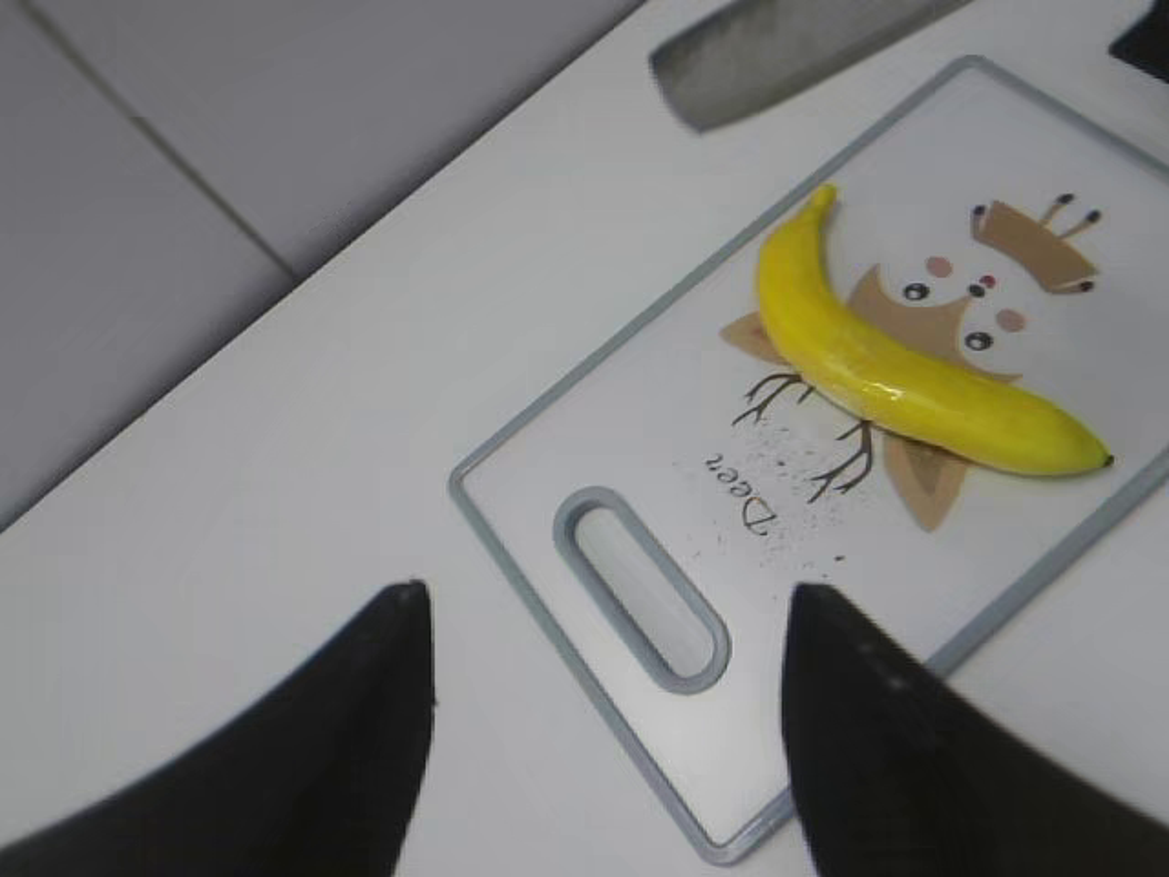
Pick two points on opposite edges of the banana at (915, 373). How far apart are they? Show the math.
Actual span ≈ 15.8 cm
Endpoints: (770, 235), (1019, 472)
Span in pixels = √((1019 - 770)² + (472 - 235)²) = 344 px
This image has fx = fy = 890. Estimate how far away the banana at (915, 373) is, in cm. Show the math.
Distance from the camera = focal length × actual span / span in pixels = 890 × 15.8 / 344 = 40.9 cm
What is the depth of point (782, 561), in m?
0.406
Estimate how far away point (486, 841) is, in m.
0.399
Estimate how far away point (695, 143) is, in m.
0.526
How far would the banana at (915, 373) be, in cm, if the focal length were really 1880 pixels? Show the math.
Distance from the camera = focal length × actual span / span in pixels = 1880 × 15.8 / 344 = 86.3 cm
